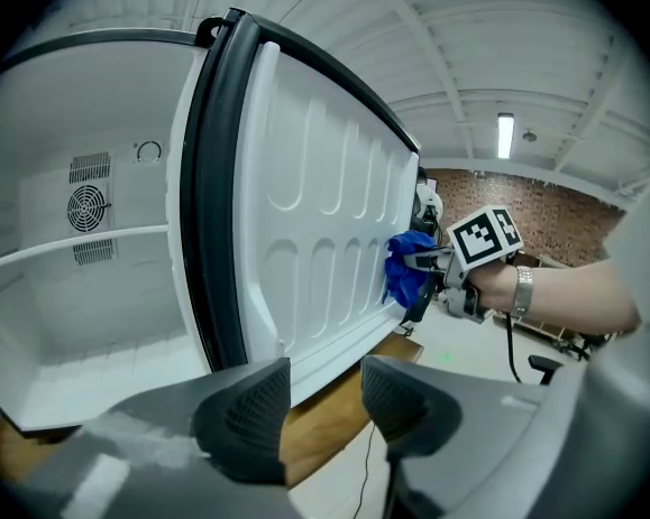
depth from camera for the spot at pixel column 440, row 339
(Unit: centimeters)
144.9 cm
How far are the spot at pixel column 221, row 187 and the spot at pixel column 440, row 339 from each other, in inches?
80.5 in
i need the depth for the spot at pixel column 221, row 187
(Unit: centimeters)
10.8 cm
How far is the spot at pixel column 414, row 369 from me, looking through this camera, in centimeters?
6.4 cm
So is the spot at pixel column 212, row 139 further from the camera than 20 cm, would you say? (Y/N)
N
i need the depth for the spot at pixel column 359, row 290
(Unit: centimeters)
29.2 cm
